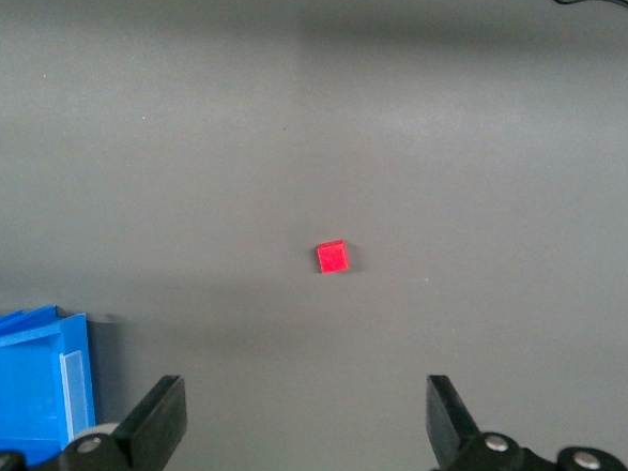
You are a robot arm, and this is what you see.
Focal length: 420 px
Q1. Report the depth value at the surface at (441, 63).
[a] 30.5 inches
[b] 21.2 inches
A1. b

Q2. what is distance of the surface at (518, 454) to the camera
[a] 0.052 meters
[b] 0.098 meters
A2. b

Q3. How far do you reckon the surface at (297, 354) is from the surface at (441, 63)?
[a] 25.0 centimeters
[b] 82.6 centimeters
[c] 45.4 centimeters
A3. c

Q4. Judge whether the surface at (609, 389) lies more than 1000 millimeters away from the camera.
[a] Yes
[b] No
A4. b

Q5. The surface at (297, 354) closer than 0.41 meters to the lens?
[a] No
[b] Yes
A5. a

